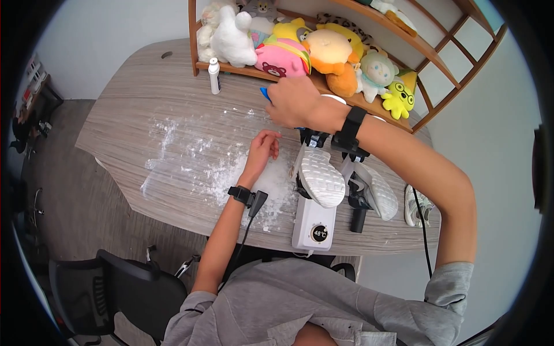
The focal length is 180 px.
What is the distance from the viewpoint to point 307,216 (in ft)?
1.382

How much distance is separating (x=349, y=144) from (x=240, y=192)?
0.908 ft

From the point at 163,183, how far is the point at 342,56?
0.711 metres

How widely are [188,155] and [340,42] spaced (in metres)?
0.638

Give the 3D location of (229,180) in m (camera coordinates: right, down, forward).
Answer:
(-0.135, 0.031, 0.481)

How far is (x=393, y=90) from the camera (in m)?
0.601

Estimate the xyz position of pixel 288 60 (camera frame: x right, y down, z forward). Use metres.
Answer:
(0.033, -0.332, 0.467)

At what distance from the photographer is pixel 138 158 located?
1.432ft

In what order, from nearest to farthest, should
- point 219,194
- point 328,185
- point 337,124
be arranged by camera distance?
point 337,124 < point 328,185 < point 219,194

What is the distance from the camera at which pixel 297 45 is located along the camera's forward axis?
463 mm

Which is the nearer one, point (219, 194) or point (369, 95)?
point (219, 194)

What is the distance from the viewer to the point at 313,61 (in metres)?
0.502

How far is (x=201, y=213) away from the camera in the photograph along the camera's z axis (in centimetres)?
43.8

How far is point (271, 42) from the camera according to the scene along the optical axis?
1.530 feet

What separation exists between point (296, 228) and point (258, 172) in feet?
0.618

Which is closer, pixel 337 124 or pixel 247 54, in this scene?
pixel 337 124

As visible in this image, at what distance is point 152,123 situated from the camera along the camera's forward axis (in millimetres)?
483

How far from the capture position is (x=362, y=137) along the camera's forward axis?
21.0cm

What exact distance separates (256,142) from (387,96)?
0.622 metres

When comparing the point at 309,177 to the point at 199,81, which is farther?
the point at 199,81

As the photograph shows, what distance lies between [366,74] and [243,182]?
620mm

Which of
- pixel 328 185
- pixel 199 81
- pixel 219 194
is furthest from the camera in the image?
pixel 199 81

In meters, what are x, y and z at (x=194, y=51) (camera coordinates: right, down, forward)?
(-0.293, -0.418, 0.474)
